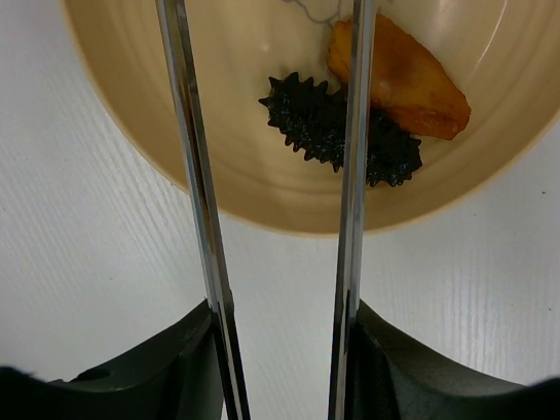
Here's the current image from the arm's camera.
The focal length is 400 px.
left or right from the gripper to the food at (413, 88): Right
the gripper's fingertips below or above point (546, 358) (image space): Above
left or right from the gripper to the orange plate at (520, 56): Right
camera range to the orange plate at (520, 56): 0.160 meters
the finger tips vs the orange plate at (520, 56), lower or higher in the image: Lower
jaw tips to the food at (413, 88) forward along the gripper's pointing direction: 0.068 meters
